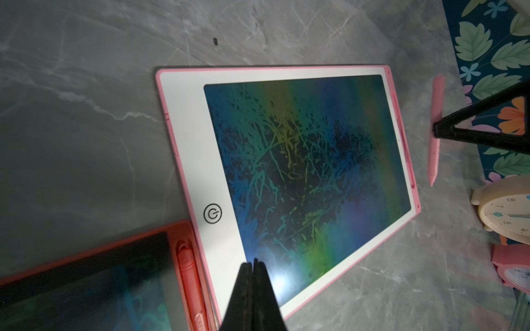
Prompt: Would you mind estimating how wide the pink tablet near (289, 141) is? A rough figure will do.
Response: approx. 19 centimeters

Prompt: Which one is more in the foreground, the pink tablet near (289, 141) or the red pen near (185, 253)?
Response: the red pen

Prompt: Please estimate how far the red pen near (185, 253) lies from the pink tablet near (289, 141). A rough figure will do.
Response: approx. 11 centimeters

